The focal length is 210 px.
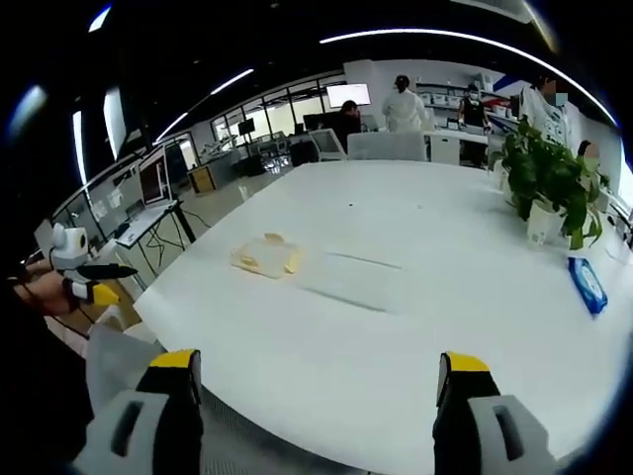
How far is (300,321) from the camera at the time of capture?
32.8 cm

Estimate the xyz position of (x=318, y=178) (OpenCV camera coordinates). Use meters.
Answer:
(0.006, -0.346, 0.930)

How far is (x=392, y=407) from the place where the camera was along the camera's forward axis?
0.190 meters

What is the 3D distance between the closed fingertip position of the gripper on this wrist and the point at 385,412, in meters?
0.164

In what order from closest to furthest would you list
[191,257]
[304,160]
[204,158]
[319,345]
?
[319,345], [191,257], [304,160], [204,158]

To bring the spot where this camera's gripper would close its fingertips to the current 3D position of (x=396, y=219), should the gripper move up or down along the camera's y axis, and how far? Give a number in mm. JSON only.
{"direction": "up", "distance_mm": 144}

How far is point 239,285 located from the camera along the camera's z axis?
1.406 ft

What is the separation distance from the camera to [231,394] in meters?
0.234

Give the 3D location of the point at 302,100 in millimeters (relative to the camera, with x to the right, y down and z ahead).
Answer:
(-389, -3848, 4233)

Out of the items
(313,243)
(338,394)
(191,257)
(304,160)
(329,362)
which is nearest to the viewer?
(338,394)

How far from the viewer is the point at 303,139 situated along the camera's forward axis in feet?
12.856

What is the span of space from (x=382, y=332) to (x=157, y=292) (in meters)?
0.593

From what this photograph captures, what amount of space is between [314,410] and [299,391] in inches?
1.35

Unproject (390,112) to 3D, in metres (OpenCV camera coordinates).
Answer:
(0.799, -1.547, 1.814)

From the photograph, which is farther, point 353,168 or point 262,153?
point 262,153

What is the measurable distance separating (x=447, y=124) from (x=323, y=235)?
14.827 ft

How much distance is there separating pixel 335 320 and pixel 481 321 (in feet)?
0.793

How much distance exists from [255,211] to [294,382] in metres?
0.639

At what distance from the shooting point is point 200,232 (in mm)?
2463

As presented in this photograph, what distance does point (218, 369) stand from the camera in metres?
0.270

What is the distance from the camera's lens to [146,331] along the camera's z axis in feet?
1.162

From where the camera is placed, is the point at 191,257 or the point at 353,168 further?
the point at 353,168

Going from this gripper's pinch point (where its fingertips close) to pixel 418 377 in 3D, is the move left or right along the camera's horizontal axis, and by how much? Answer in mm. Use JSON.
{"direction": "right", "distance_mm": 119}

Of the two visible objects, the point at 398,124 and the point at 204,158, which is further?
the point at 204,158

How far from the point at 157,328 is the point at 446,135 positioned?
3008 millimetres

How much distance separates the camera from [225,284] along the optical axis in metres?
0.442

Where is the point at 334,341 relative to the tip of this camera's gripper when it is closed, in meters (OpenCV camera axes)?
(0.014, 0.076, 0.158)
